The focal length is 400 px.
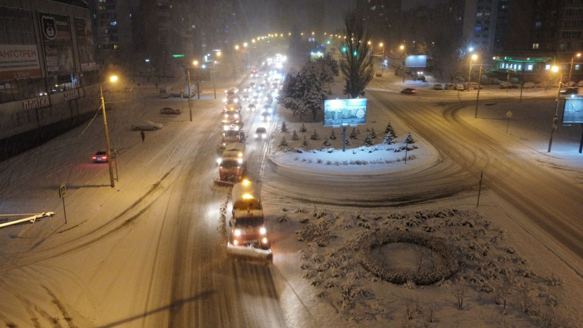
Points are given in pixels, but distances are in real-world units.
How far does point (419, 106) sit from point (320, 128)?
59.3 feet

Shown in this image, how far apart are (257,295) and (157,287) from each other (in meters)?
3.37

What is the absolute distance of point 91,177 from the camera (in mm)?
25656

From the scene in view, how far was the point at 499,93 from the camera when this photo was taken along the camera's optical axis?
63875 mm

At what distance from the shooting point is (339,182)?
80.7 ft

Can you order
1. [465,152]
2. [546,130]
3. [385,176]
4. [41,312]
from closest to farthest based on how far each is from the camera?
[41,312] < [385,176] < [465,152] < [546,130]

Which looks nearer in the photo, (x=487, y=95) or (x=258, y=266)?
(x=258, y=266)

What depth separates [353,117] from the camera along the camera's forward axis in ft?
101

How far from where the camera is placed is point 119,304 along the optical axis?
12.3 meters

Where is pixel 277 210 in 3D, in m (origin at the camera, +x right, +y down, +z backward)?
(-0.70, 2.35, -20.02)

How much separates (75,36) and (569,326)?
50.9 m

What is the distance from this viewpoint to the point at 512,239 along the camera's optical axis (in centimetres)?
1672

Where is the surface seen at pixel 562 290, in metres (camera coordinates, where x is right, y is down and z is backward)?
(8.78, 4.11, -12.98)

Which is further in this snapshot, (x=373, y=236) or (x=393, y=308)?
(x=373, y=236)

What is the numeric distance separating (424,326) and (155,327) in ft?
24.7

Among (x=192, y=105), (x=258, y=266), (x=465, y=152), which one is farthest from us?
(x=192, y=105)

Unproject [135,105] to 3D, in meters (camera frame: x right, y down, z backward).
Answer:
(-22.69, -8.55, -58.09)

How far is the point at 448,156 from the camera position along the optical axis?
30016 mm

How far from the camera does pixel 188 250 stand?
15781 mm

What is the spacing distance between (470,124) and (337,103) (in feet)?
59.9

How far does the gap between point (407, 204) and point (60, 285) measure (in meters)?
15.9

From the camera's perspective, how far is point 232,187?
2355 centimetres
